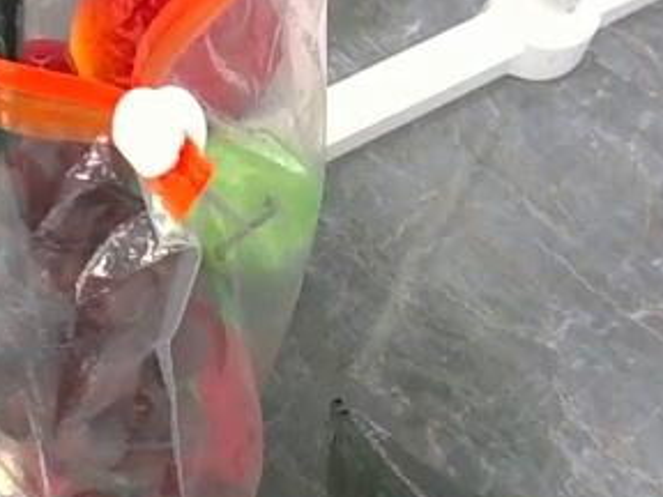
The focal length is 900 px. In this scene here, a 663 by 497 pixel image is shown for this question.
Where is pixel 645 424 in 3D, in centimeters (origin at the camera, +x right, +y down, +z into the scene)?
(14.0, 8.0, 43.2)

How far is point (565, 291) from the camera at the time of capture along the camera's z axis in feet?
1.50

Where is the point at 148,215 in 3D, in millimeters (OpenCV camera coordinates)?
(-35, -7, 173)

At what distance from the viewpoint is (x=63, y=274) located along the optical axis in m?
0.19

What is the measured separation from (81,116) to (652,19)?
45.3cm

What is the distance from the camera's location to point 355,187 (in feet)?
1.54

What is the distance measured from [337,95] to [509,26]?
9.9 cm

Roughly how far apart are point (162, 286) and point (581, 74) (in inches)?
15.24

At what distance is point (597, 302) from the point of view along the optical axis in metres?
0.46

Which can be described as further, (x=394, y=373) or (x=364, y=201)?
(x=364, y=201)

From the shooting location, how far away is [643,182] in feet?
1.62

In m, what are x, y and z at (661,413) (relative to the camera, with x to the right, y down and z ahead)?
(0.148, 0.076, 0.436)

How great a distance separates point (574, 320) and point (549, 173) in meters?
0.08

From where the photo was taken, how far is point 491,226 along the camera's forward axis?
470 millimetres

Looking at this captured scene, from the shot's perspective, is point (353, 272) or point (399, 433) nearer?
point (399, 433)

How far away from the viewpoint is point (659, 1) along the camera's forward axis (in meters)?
0.55

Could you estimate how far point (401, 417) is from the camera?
0.42m

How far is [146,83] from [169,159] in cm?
2.0

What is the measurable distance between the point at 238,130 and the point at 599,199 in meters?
0.30

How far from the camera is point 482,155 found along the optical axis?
19.26 inches
